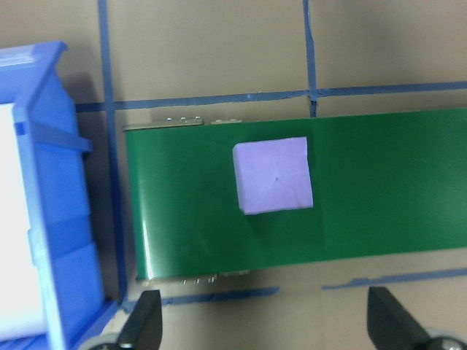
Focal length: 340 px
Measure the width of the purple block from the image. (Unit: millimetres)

Maybe 69 millimetres.

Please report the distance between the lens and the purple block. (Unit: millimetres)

The purple block sits about 317 millimetres away.

